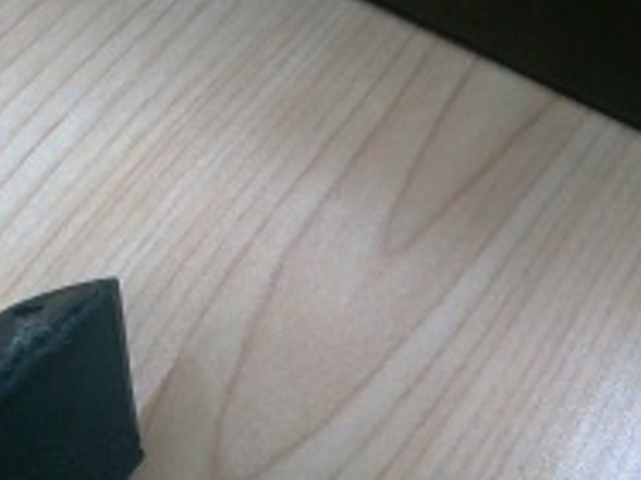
| true distance the point at (629, 280) to the point at (363, 219) | 39 mm |
| true distance the point at (274, 447) to the point at (226, 447) | 6 mm |
| true distance the point at (369, 417) to the point at (547, 437) | 23 mm |
| the point at (363, 219) z-depth | 110 mm |
| the point at (629, 280) depth (from camera) | 100 mm |
